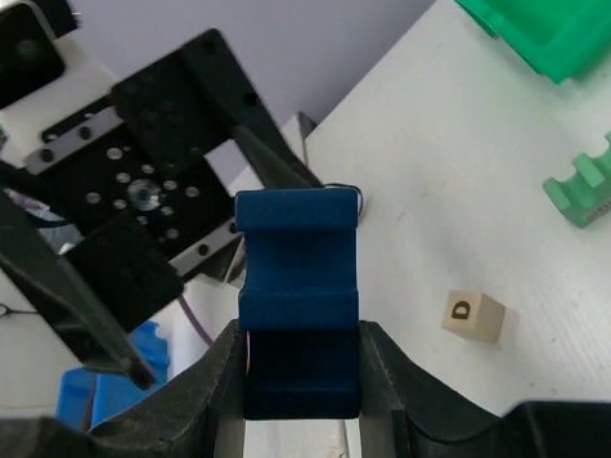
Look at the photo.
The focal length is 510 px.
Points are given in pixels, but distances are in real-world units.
Can you estimate how far the point at (349, 362) is from the point at (111, 252)? Reply in plain English.
The estimated distance from the point at (349, 362) to the point at (111, 252) is 15.7 cm.
Judging from the image, how far is the point at (461, 77) from the point at (63, 99)? Reply in plain English.
Taking depth into account, the point at (461, 77) and the point at (63, 99) are 38.8 cm apart.
farther from camera: the point at (546, 391) or the point at (67, 391)? Reply in plain English.
Checking the point at (546, 391) against the point at (67, 391), the farther from the camera turns out to be the point at (67, 391).
Is the point at (111, 252) out past 40 cm from the camera? Yes or no?
no
What's the z-distance of the point at (349, 362) from the camera? Reply in plain English.
Relative to the camera, the point at (349, 362) sits at a depth of 12.5 cm.
Checking: how far is the point at (546, 391) from the point at (468, 109)? Reply in plain English.
Measured point to point, the point at (546, 391) and the point at (468, 109) are 27.4 cm apart.
For the point at (63, 99) and the point at (461, 77), which is farther from the camera? Reply in plain English.
For the point at (63, 99) versus the point at (461, 77), the deeper object is the point at (461, 77).
